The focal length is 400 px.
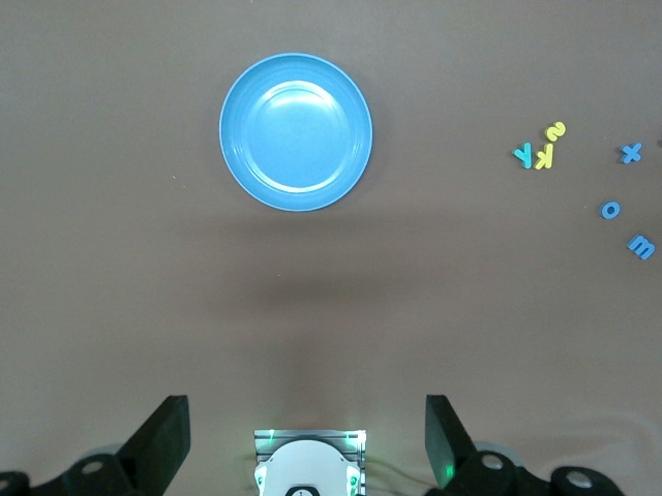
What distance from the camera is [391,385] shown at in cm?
66.6

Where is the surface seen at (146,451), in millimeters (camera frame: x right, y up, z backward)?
(-54, -58, -115)

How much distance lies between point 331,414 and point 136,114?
1.807 feet

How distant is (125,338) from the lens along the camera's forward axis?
2.071 feet

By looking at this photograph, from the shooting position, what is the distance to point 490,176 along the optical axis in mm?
561

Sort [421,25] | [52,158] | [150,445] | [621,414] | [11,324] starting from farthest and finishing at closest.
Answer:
[621,414]
[11,324]
[52,158]
[421,25]
[150,445]

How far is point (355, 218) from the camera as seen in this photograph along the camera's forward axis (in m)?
0.576

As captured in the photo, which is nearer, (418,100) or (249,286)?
(418,100)

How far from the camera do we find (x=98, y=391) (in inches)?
26.03

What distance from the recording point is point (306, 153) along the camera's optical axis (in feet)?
1.770

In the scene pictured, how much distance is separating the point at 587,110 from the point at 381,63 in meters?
0.286

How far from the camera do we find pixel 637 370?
0.665 metres

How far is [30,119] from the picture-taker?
0.527m

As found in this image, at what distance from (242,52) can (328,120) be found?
0.137 m

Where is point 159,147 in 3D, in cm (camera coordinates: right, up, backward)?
(-23.6, 14.3, -54.0)

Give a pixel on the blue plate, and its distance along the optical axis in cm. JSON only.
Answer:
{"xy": [296, 130], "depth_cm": 53.0}

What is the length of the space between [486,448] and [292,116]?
2.137ft

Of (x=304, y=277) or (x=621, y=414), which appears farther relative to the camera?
(x=621, y=414)
